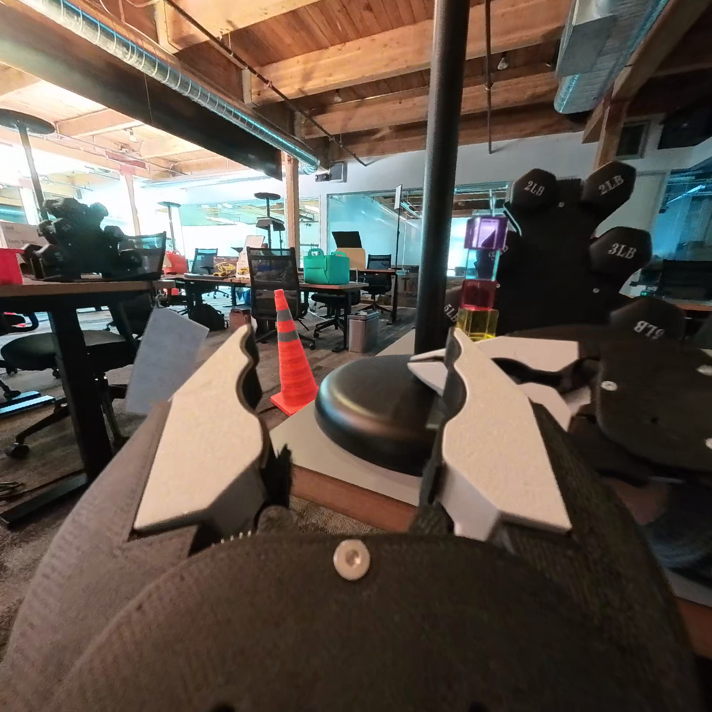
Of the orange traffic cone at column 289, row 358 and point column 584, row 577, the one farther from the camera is the orange traffic cone at column 289, row 358.
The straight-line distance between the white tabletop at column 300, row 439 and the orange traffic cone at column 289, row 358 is 1.48 metres.
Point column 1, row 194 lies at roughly 4.58 metres from the camera.
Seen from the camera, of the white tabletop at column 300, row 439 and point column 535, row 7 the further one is point column 535, row 7.
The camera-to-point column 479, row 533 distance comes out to 0.07 metres.
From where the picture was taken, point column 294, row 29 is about 3.39 metres away.
